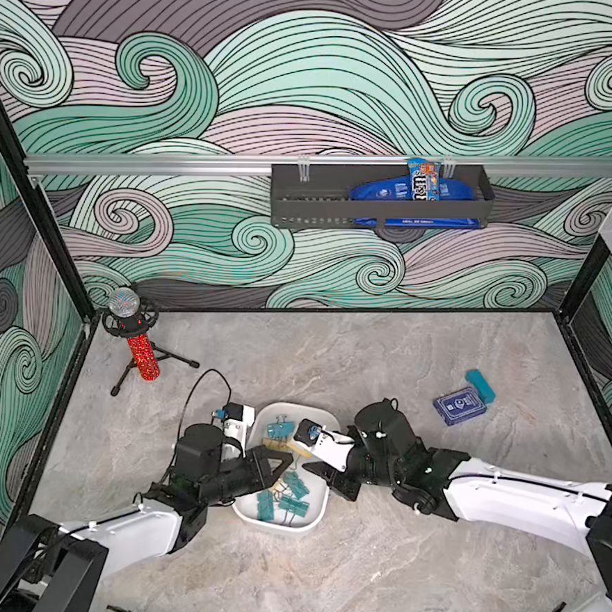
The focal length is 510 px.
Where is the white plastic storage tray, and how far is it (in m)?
(299, 499), 0.920 m
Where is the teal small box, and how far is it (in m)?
(485, 391), 1.068 m
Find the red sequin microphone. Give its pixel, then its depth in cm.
(129, 316), 87.7 cm
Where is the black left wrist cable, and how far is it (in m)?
(181, 423), 0.693 m
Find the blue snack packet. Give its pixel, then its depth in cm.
(424, 174), 92.1 cm
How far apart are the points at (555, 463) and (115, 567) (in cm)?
81.6
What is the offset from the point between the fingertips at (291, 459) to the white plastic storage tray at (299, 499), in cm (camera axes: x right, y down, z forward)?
1.3, 8.4, 5.2
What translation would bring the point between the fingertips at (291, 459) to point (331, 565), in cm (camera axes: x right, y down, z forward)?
6.7, 17.6, -1.6
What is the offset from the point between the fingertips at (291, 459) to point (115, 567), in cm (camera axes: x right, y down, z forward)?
-17.7, 4.2, -33.5
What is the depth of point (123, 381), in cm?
107.4
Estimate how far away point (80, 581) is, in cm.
44.2
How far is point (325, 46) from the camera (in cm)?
83.8
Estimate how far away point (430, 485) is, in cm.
62.6
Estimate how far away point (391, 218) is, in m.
0.914
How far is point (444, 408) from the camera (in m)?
1.039
